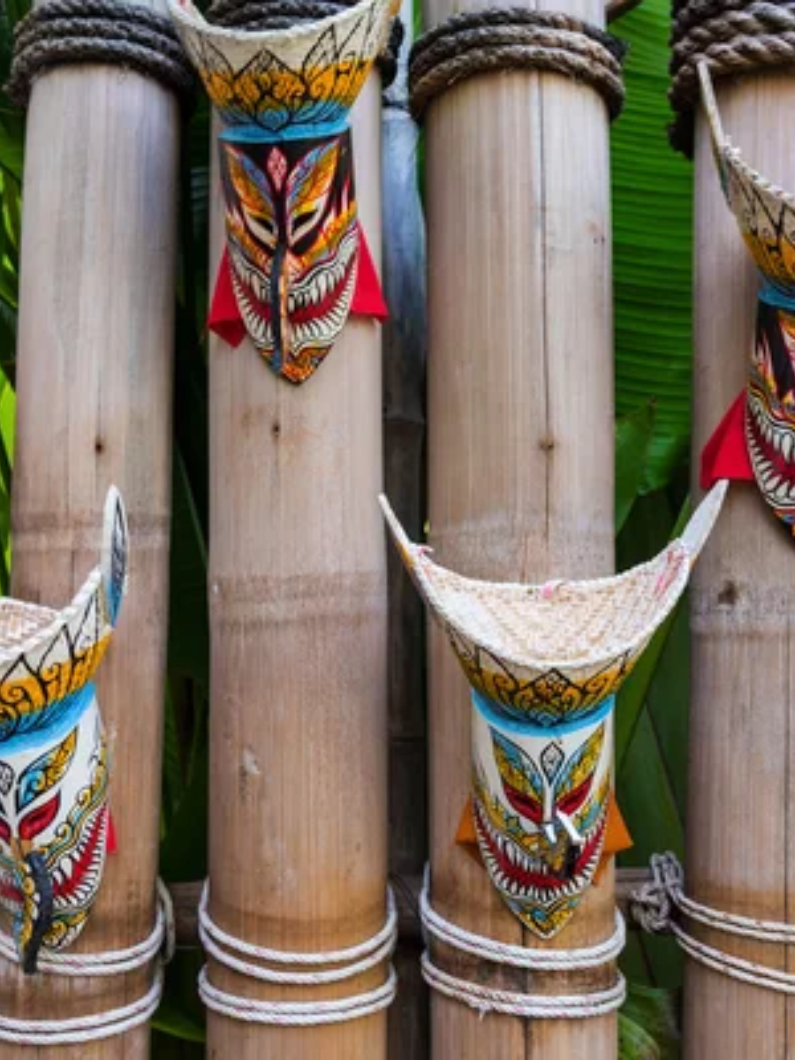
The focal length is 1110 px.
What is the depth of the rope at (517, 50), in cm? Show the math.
Opposite edges: (407, 65), (623, 64)
Physical size ~ 14.2 cm
Size in the image = sqrt((623 - 407)**2 + (65 - 64)**2) = 216 px
Depth = focal length * physical size / size in the image = 1110 * 14.2 / 216 = 73.0 cm
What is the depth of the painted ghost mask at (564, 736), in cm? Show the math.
Opposite edges: (723, 483), (539, 935)
Physical size ~ 27.8 cm
Size in the image = sqrt((723 - 539)**2 + (935 - 483)**2) = 488 px
Depth = focal length * physical size / size in the image = 1110 * 27.8 / 488 = 63.2 cm
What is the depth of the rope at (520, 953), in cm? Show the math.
Opposite edges: (418, 907), (622, 950)
Physical size ~ 13.0 cm
Size in the image = sqrt((622 - 418)**2 + (950 - 907)**2) = 208 px
Depth = focal length * physical size / size in the image = 1110 * 13.0 / 208 = 69.4 cm
